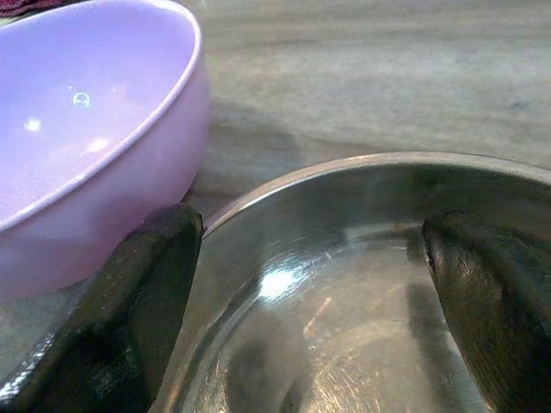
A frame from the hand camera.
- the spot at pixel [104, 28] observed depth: 15 cm
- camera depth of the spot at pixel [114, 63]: 16 cm
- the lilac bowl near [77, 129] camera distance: 17 cm
